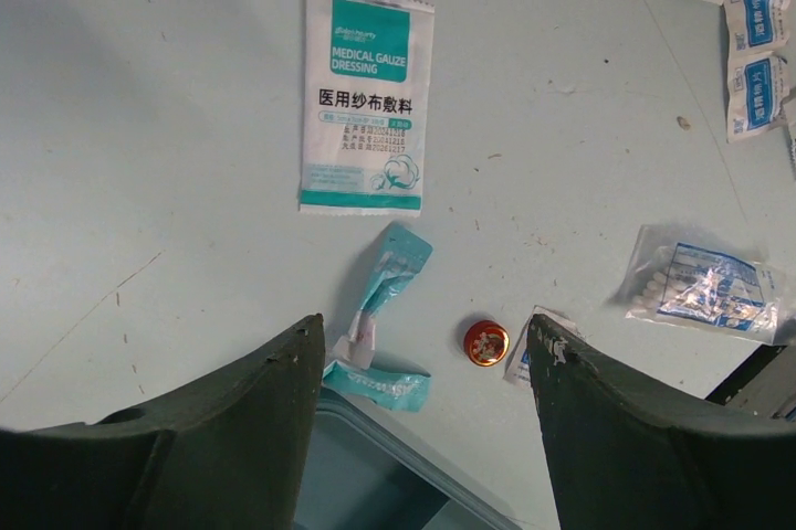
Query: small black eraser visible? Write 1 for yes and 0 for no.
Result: 0
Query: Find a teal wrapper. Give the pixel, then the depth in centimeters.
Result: x=386, y=277, 24.1 centimetres
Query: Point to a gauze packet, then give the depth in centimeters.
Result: x=367, y=105, 22.4 centimetres
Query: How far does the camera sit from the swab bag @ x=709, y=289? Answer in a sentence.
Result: The swab bag @ x=709, y=289 appears at a camera distance of 29.5 centimetres.
